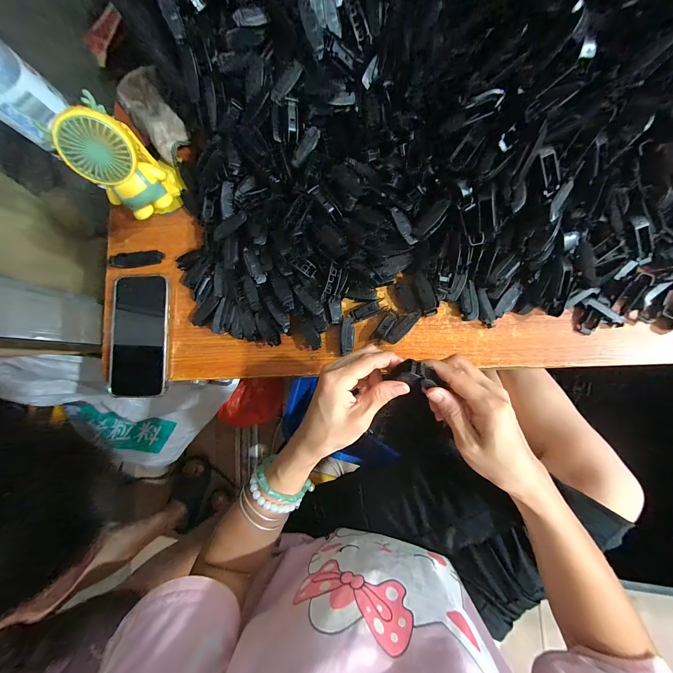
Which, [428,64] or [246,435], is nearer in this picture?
[428,64]

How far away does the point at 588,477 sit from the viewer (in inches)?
14.29

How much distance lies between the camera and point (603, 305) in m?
0.329

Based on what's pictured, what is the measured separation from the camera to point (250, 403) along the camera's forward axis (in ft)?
2.802

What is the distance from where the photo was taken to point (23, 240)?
455 mm

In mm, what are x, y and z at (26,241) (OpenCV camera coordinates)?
(-503, -154, 458)

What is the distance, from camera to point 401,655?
19.8cm

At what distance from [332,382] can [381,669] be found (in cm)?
19.4

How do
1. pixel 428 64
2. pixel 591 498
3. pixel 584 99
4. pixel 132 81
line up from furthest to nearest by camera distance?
1. pixel 132 81
2. pixel 591 498
3. pixel 428 64
4. pixel 584 99

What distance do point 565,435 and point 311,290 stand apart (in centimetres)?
41.1

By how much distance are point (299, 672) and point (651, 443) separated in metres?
0.864

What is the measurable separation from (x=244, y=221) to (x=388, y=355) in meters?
0.239

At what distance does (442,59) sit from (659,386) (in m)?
0.796

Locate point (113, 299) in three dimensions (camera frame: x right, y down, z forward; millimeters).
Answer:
(-316, -53, 401)

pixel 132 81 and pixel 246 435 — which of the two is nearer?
pixel 132 81

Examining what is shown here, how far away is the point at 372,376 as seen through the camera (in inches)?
11.01

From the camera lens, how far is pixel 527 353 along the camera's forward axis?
1.137ft

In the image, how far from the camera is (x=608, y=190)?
0.290 metres

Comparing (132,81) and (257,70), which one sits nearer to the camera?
(257,70)

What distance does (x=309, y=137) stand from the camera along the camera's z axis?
33.1 cm

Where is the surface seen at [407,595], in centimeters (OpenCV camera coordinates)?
(5.9, 21.5, 23.4)

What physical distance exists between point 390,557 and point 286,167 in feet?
1.436

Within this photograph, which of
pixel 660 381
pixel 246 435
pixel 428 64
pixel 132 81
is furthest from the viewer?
pixel 246 435
